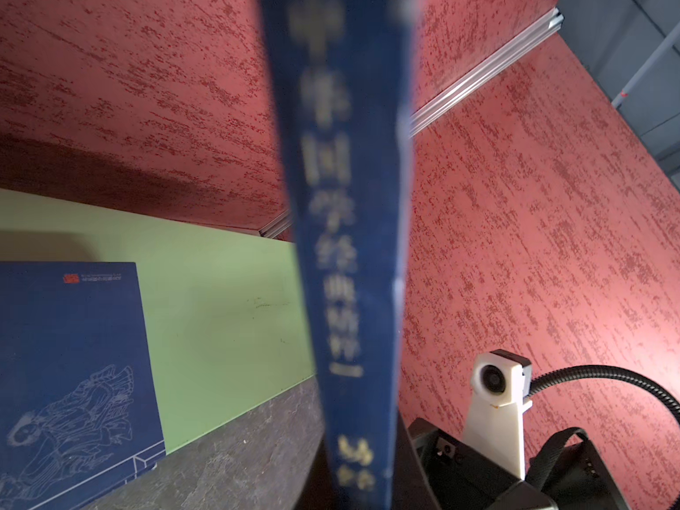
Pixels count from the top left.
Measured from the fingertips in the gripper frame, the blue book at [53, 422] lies 0.17 meters to the left, 0.06 meters down and 0.04 meters forward.
